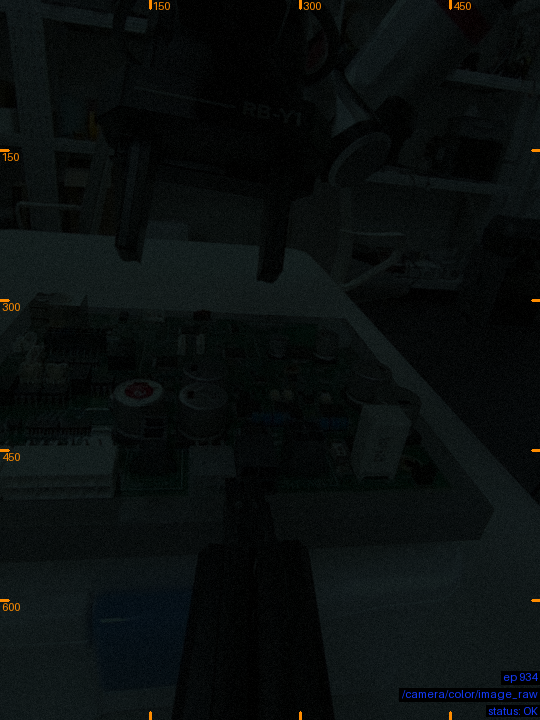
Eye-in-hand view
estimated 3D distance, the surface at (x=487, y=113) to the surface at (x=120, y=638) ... 374.7cm
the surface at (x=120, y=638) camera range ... 15.4cm
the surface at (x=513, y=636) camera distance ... 27.4cm
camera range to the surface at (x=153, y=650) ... 15.9cm
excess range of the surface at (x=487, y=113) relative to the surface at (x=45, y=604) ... 287.6cm
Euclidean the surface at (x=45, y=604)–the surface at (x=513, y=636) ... 27.6cm
